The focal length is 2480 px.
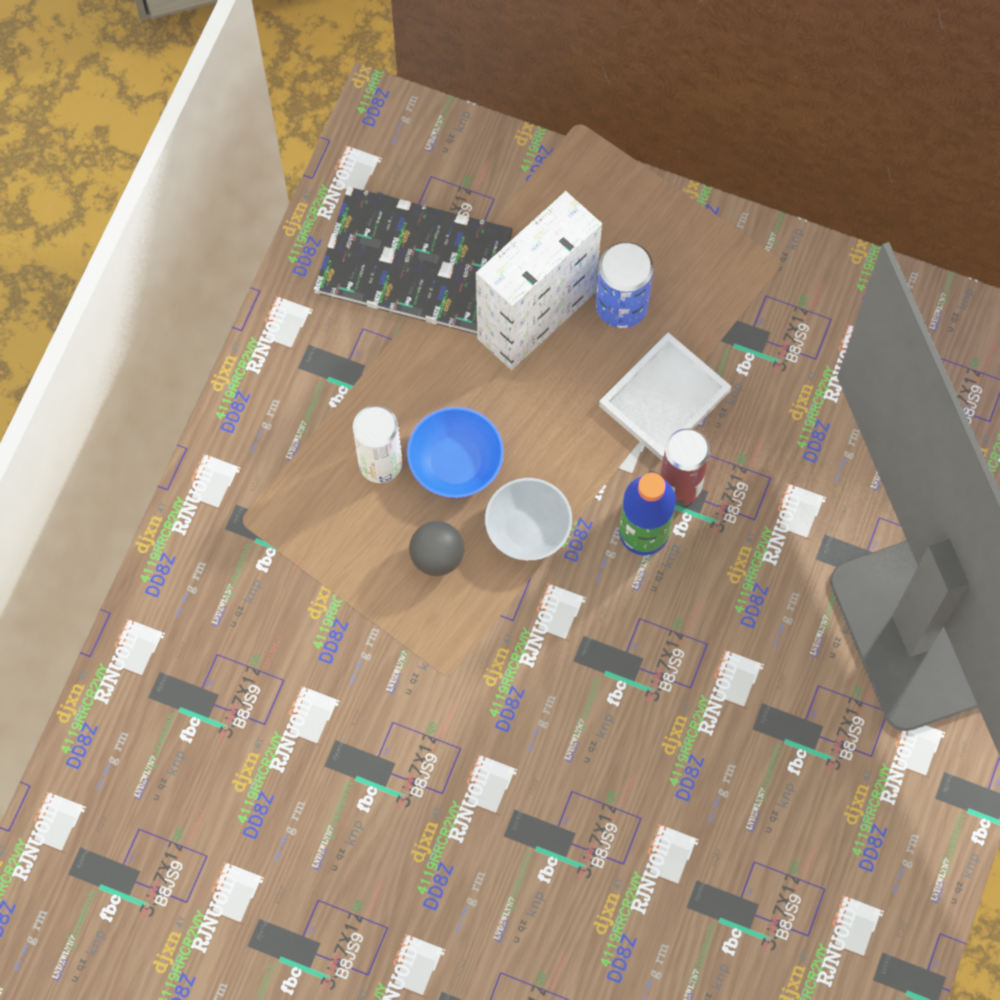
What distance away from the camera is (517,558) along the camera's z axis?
297.8 centimetres

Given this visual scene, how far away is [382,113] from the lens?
3.212 meters

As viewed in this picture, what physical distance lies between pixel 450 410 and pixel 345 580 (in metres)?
0.246

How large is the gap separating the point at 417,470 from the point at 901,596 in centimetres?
60.5

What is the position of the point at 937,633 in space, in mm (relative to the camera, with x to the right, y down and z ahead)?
(510, 156, 2891)

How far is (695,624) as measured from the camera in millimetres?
2986

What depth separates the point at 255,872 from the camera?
2.887 meters

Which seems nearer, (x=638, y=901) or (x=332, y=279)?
(x=638, y=901)

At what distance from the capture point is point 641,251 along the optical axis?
3013 mm

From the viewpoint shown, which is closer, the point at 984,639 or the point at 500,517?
the point at 984,639

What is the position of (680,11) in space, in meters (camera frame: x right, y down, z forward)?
(0.225, -0.609, 3.090)

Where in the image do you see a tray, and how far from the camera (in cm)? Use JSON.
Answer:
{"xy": [664, 394], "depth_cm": 307.9}

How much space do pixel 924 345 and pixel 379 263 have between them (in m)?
0.814

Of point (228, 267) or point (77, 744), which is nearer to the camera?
point (77, 744)

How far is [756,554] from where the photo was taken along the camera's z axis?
3.015 metres

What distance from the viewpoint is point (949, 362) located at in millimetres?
3097

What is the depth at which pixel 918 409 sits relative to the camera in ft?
8.817

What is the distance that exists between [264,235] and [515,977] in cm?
133.0
